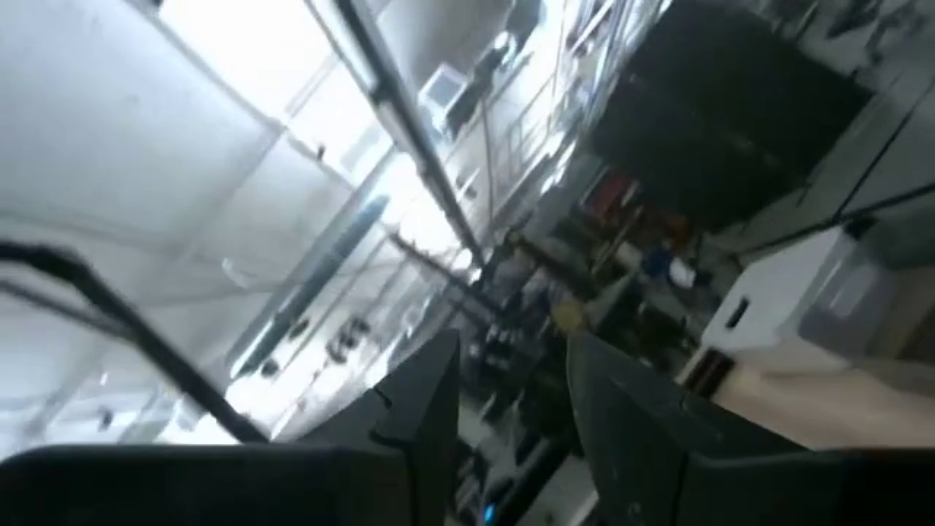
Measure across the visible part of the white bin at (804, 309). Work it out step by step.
True size ≈ 18.8 cm
Opposite edges: (765, 371), (850, 238)
Apparent size = √((850 − 765)² + (371 − 238)²) = 158 px
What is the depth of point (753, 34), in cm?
414.0
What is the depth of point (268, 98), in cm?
239.4
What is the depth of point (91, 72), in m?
1.716
